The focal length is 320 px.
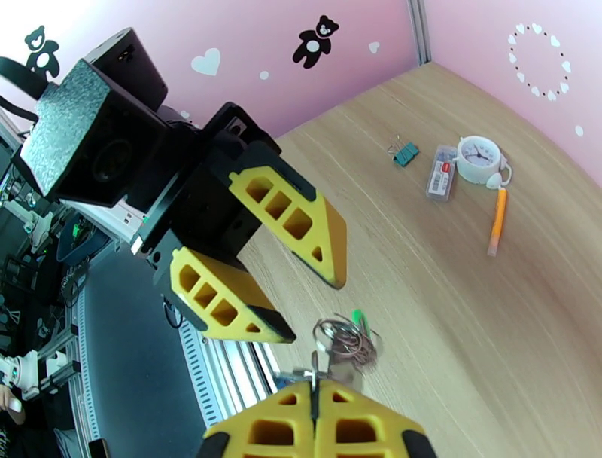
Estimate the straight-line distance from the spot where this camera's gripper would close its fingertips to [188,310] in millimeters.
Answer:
73

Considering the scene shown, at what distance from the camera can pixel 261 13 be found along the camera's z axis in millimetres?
564

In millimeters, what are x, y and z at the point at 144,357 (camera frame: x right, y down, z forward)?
(-339, 243, 536)

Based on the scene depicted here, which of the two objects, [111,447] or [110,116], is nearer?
[110,116]

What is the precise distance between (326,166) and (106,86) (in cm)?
59.5

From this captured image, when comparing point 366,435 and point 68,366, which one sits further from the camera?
point 68,366

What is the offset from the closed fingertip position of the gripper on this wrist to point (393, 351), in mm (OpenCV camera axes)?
(113, 114, 331)

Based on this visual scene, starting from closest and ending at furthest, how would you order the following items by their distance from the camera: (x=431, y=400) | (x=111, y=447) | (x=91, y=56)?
(x=91, y=56) → (x=431, y=400) → (x=111, y=447)

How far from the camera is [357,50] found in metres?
0.725

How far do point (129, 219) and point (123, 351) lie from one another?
0.338 meters

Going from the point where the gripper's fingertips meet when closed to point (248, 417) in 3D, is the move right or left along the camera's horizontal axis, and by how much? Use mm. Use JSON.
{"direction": "left", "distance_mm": 18}

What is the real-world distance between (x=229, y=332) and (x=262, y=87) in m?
0.709

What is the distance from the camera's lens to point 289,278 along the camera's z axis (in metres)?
0.536

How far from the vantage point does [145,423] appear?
45.6 centimetres

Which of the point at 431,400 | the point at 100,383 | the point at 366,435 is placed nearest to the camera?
the point at 366,435

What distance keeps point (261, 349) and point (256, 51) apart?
629 mm

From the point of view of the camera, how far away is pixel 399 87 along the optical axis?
2.371 feet

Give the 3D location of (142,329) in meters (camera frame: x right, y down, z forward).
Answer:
(-0.359, 0.195, 0.574)

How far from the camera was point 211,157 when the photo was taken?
0.141m

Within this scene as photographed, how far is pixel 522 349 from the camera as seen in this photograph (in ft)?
1.155

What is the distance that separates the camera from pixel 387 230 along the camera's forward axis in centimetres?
52.7

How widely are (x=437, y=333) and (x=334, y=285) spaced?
356 mm

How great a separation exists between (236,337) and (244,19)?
689 millimetres

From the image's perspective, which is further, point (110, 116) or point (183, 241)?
point (183, 241)

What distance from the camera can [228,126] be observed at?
0.150 meters

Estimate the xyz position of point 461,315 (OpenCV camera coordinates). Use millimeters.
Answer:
(217, 114, 414)

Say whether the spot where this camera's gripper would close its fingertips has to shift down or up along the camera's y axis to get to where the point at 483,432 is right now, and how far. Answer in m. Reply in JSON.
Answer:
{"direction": "down", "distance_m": 0.215}
